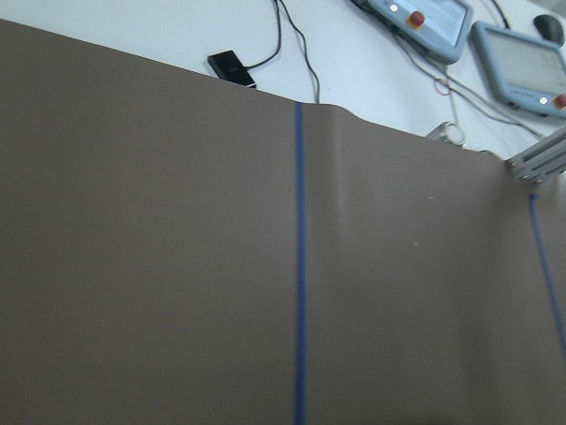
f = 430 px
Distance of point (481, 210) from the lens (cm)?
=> around 64.0 cm
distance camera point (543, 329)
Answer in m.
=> around 0.601 m
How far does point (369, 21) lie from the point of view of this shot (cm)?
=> around 86.1 cm
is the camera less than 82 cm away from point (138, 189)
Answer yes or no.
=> yes
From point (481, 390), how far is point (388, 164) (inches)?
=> around 11.8 in
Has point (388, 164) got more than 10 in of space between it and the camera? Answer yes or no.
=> yes
